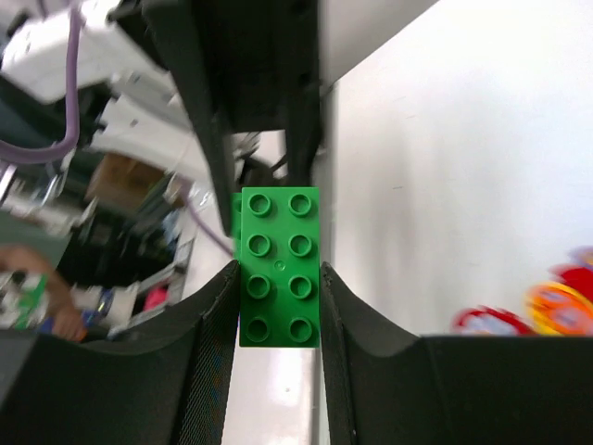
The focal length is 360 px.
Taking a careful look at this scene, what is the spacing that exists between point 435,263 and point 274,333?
0.32 metres

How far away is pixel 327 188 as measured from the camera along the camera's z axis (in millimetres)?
617

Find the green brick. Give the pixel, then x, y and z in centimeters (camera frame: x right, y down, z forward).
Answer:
(280, 265), at (-0.7, 1.5, 14.5)

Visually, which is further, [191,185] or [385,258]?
[191,185]

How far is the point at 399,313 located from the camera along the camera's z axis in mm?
423

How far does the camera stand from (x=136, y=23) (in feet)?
0.88

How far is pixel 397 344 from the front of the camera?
6.9cm

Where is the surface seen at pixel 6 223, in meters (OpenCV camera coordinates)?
(-1.710, -0.024, 2.110)

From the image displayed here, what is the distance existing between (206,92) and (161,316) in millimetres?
128

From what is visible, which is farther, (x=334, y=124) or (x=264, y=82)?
(x=334, y=124)

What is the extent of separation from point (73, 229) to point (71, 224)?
309 millimetres

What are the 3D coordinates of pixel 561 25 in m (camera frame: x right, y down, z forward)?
(0.294, -0.225, 0.399)

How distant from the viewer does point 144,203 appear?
3.79 meters

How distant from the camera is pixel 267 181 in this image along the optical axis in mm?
572

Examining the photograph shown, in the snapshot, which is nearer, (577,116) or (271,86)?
(271,86)

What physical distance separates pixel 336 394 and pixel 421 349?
53 millimetres

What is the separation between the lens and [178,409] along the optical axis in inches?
2.68

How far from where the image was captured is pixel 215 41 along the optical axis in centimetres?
18.4
